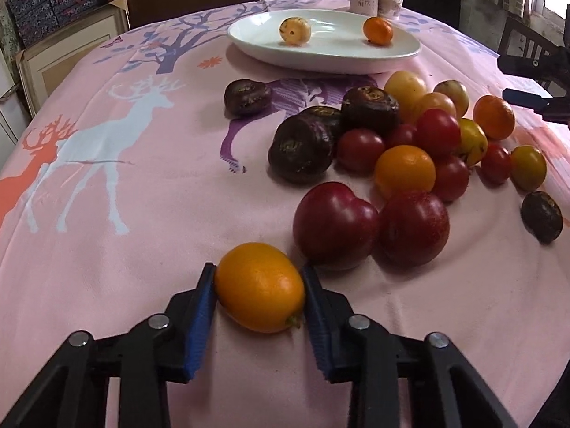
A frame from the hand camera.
[request] Can you see whether the white plate or the small yellow fruit at [295, 31] is farther from the camera? Return JSON.
[reply] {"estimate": "small yellow fruit"}
[request] How far is the tangerine from me, looking through this camera in cm? Return JSON.
[reply] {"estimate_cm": 29}
[request] Quick check: width of the yellow-orange fruit at [260, 289] in cm? Return JSON.
[reply] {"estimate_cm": 4}
[request] What's the distance from my viewpoint to the yellow-orange fruit at [260, 289] in cm? Return JSON.
[reply] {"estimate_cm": 10}
[request] dist the white plate at [324, 59] to the yellow-orange fruit at [260, 289] in cm? Return JSON.
[reply] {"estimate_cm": 22}
